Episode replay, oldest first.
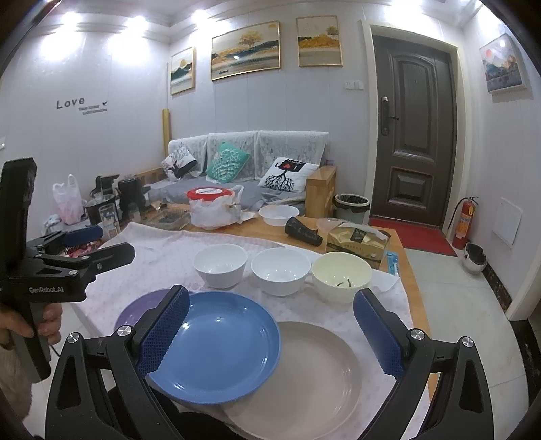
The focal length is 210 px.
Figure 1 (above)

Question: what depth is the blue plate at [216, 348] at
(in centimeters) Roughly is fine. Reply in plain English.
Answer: The blue plate at [216, 348] lies at roughly 26cm from the camera.

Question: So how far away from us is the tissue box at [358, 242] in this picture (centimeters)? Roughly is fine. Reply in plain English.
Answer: From the viewpoint of this photo, the tissue box at [358, 242] is 48cm away.

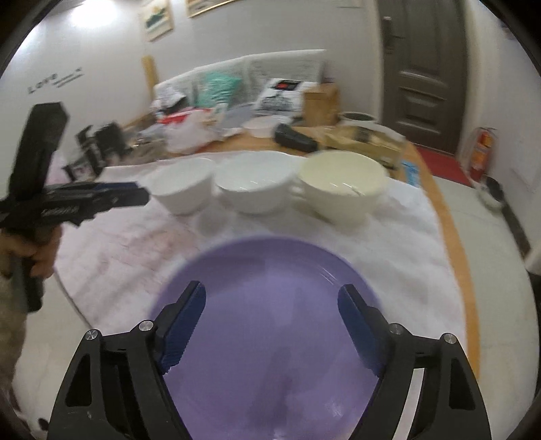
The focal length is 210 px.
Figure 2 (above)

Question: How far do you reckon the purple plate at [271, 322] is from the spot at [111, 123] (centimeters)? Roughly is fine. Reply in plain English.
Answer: In the real scene, the purple plate at [271, 322] and the spot at [111, 123] are separated by 97cm, point to point.

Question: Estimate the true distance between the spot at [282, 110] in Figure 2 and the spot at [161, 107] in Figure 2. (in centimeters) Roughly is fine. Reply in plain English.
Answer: As the crow flies, the spot at [282, 110] in Figure 2 to the spot at [161, 107] in Figure 2 is 134cm.

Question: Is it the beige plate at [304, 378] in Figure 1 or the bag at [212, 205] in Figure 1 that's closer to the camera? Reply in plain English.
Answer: Of the beige plate at [304, 378] in Figure 1 and the bag at [212, 205] in Figure 1, the lower depth value goes to the beige plate.

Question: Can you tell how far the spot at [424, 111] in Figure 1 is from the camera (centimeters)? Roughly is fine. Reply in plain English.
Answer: Measured from the camera, the spot at [424, 111] in Figure 1 is 134cm away.

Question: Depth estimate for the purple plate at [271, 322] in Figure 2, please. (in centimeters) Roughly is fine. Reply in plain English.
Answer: The camera sees the purple plate at [271, 322] in Figure 2 at a depth of 18cm.

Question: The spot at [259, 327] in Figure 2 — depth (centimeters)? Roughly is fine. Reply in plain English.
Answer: The distance between the lens and the spot at [259, 327] in Figure 2 is 18cm.

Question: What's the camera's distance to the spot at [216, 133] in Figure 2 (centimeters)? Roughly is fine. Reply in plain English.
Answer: The spot at [216, 133] in Figure 2 sits 54cm from the camera.

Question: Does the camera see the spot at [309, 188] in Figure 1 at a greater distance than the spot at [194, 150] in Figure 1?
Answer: No.

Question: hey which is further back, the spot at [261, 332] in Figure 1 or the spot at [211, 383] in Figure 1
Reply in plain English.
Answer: Between the spot at [261, 332] in Figure 1 and the spot at [211, 383] in Figure 1, the greater distance from the camera belongs to the spot at [261, 332] in Figure 1.

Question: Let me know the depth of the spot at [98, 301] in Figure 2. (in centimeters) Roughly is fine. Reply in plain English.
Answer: The spot at [98, 301] in Figure 2 appears at a camera distance of 21cm.

